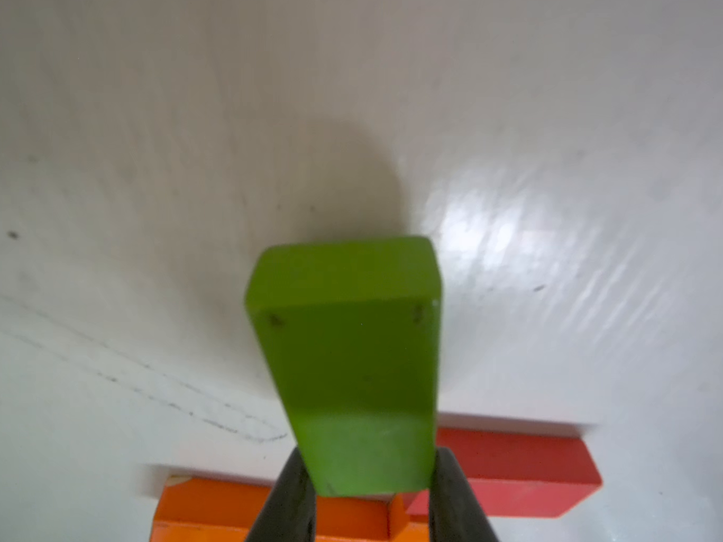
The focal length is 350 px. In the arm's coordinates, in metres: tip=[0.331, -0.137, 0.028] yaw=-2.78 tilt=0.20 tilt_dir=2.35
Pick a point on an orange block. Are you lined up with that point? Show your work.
Orange block: at (219, 516)
Spot straight below the gripper: (373, 466)
Offset right in the image ≈ -0.055 m
Offset up in the image ≈ -0.046 m
Image right, in the arm's axes = (cos(yaw), sin(yaw)) = (cos(-2.78), sin(-2.78)) = (-0.935, -0.354)
Image up, in the arm's axes = (-sin(yaw), cos(yaw)) = (0.354, -0.935)
Move = offset right × image right + offset up × image up = -0.055 × (-0.935, -0.354) + (-0.046) × (0.354, -0.935) = (0.035, 0.062) m
Goal = tip + move = (0.331, -0.137) + (0.035, 0.062) = (0.366, -0.075) m
Distance to move = √(0.035² + 0.062²) = 0.071 m
Lined up (within 0.02 m)? 0.071 ≥ 0.02, so no
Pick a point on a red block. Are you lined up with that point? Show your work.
Red block: at (514, 467)
Spot straight below the gripper: (373, 466)
Offset right in the image ≈ 0.045 m
Offset up in the image ≈ -0.017 m
Image right, in the arm's axes = (cos(yaw), sin(yaw)) = (cos(-2.78), sin(-2.78)) = (-0.935, -0.354)
Image up, in the arm's axes = (-sin(yaw), cos(yaw)) = (0.354, -0.935)
Move = offset right × image right + offset up × image up = 0.045 × (-0.935, -0.354) + (-0.017) × (0.354, -0.935) = (-0.048, 0.000) m
Goal = tip + move = (0.331, -0.137) + (-0.048, 0.000) = (0.283, -0.137) m
Distance to move = √((-0.048)² + 0.000²) = 0.048 m
Lined up (within 0.02 m)? 0.048 ≥ 0.02, so no
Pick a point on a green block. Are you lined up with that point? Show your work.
Green block: at (349, 366)
Spot straight below the gripper: (373, 466)
Offset right in the image ≈ -0.004 m
Offset up in the image ≈ 0.048 m
Image right, in the arm's axes = (cos(yaw), sin(yaw)) = (cos(-2.78), sin(-2.78)) = (-0.935, -0.354)
Image up, in the arm's axes = (-sin(yaw), cos(yaw)) = (0.354, -0.935)
Move = offset right × image right + offset up × image up = -0.004 × (-0.935, -0.354) + 0.048 × (0.354, -0.935) = (0.021, -0.043) m
Goal = tip + move = (0.331, -0.137) + (0.021, -0.043) = (0.352, -0.180) m
Distance to move = √(0.021² + (-0.043)²) = 0.048 m
Lined up (within 0.02 m)? 0.048 ≥ 0.02, so no
